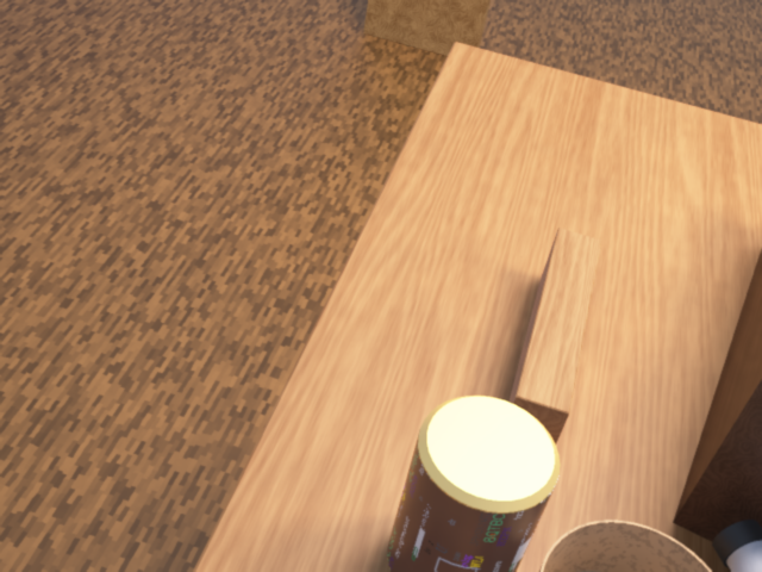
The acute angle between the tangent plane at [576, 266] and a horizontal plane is 0 deg.
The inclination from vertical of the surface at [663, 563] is 3 deg.
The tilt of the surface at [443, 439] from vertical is 90 deg.
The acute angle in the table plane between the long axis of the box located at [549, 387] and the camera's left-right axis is 73 deg.
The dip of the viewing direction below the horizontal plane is 41 deg.
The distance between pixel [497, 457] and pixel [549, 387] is 133 mm.
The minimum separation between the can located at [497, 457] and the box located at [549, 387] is 59 mm.
